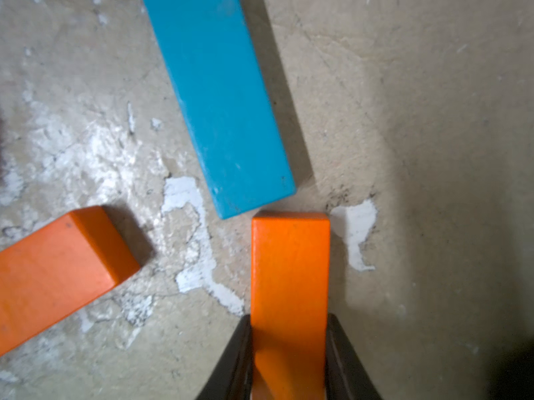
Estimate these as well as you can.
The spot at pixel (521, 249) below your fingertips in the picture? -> no
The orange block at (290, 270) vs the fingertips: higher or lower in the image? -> higher
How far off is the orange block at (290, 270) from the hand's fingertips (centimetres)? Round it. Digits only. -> 3
